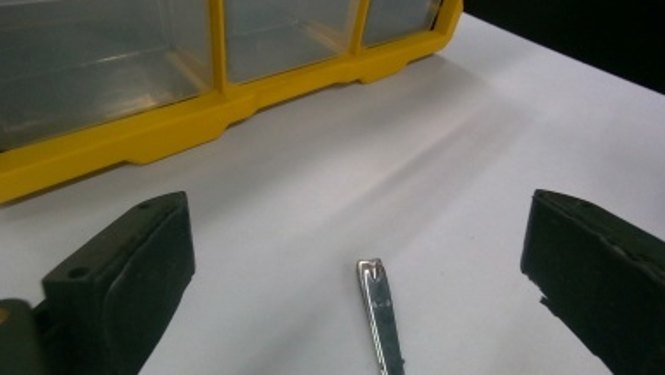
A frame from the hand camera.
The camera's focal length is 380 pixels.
The spot at pixel (662, 128) appears at a camera distance of 14.0in.
Checking the spot at pixel (123, 92) against the spot at pixel (372, 119), the farther from the camera turns out to be the spot at pixel (372, 119).
The spot at pixel (657, 6) sits 32.5in from the camera.
The depth of the spot at pixel (224, 150) exceeds that of the spot at pixel (395, 358) by 3.0in.
The spot at pixel (502, 110) sits 13.0in from the camera.
Between the spot at pixel (657, 6) and the spot at pixel (224, 150), the distance is 41.0in.
